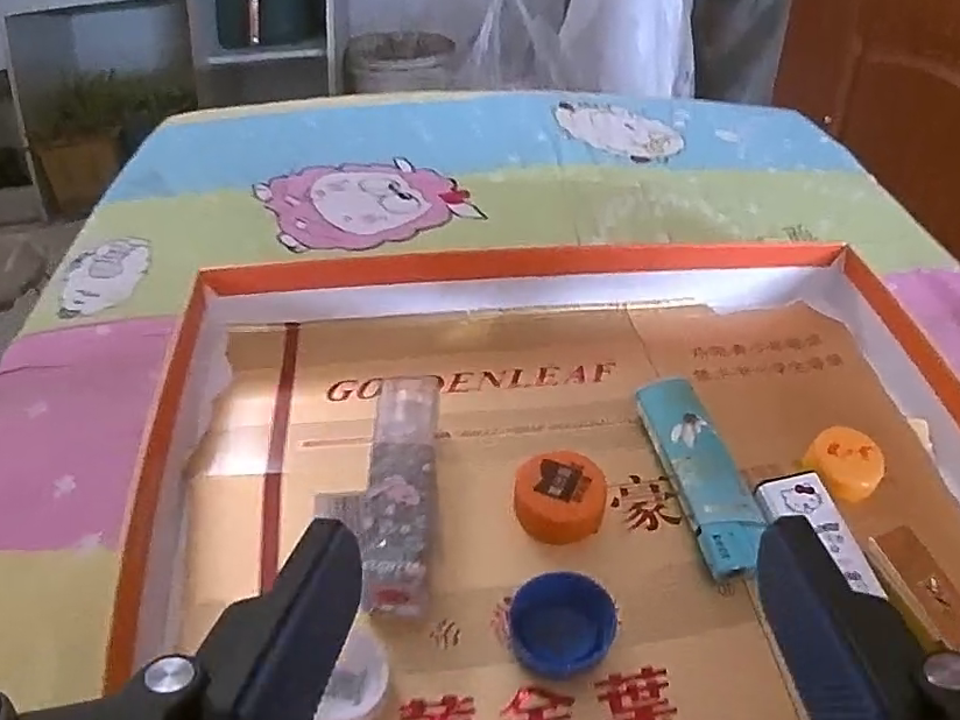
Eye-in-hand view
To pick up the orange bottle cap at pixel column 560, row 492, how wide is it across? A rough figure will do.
3 centimetres

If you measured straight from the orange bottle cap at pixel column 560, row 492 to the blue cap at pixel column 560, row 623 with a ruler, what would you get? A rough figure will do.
4 centimetres

